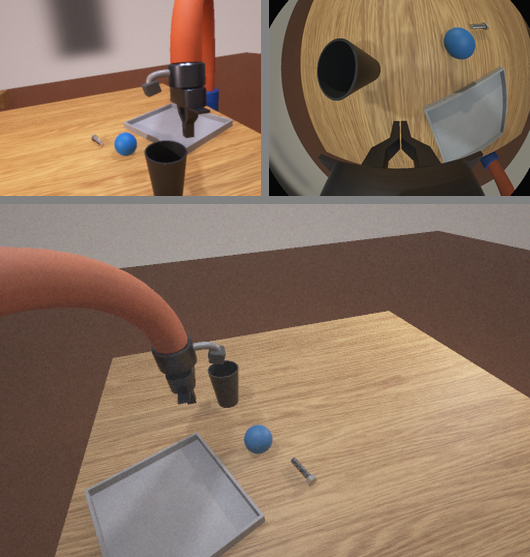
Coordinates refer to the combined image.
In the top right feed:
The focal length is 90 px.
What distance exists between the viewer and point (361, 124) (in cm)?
20.9

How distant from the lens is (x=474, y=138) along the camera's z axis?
0.18 meters

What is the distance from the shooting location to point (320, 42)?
164mm

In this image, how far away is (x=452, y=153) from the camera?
199mm

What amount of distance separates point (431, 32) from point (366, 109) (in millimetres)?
210

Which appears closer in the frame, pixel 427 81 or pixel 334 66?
pixel 334 66

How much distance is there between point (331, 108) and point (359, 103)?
0.11 m

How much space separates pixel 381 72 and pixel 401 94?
0.193 ft

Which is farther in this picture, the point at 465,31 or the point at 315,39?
the point at 315,39

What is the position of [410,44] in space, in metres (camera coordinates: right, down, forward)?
(0.019, -0.098, 0.149)

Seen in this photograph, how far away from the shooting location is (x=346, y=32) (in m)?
0.15

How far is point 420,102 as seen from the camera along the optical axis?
17.6 cm

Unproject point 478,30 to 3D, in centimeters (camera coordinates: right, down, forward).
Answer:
(18.3, -15.5, 11.3)

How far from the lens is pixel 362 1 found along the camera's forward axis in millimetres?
124

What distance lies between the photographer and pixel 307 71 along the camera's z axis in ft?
0.64

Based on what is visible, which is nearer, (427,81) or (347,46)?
(347,46)

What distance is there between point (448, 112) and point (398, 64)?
14.0 cm
